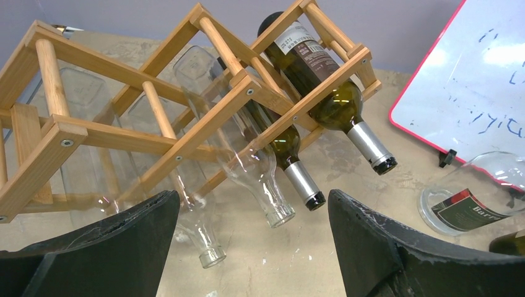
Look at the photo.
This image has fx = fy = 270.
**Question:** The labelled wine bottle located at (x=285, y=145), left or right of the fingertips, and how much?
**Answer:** Estimate: 35 mm to the right.

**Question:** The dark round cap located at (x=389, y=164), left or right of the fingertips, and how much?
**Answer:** Estimate: 157 mm to the right.

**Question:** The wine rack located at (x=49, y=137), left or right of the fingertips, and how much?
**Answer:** Estimate: 143 mm to the left.

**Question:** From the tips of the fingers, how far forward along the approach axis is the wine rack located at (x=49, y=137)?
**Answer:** Roughly 49 mm ahead of the tips.

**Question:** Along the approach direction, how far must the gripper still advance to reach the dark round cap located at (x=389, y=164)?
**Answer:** 124 mm from the fingertips.

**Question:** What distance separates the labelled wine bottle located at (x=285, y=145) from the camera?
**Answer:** About 385 mm.

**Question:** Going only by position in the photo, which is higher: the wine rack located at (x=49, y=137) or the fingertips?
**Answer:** In the photo, the wine rack located at (x=49, y=137) appears higher than the fingertips.

